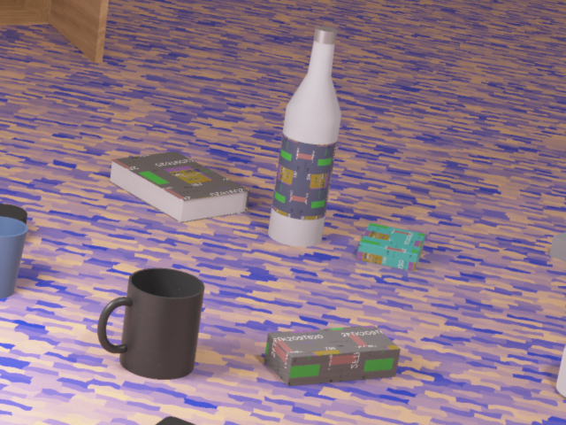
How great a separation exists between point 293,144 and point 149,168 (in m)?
0.264

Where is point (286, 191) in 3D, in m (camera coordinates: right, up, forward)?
(0.004, 0.029, 2.201)

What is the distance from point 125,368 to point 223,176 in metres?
0.611

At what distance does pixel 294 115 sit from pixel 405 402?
511 millimetres

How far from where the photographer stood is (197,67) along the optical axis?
3.026 metres

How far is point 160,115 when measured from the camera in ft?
8.880

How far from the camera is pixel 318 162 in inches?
85.88

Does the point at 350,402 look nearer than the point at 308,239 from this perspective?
Yes

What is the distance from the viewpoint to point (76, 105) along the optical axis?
8.831 feet

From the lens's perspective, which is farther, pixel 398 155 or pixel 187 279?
pixel 398 155

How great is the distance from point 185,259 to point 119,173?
0.906 feet

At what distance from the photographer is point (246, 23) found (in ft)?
11.208

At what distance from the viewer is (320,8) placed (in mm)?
3655

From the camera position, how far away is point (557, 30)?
3.789 m

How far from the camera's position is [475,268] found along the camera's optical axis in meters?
2.236

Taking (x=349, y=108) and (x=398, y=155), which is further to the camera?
(x=349, y=108)

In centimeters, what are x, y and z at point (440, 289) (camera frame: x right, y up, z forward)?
(21.1, -10.2, 214.6)
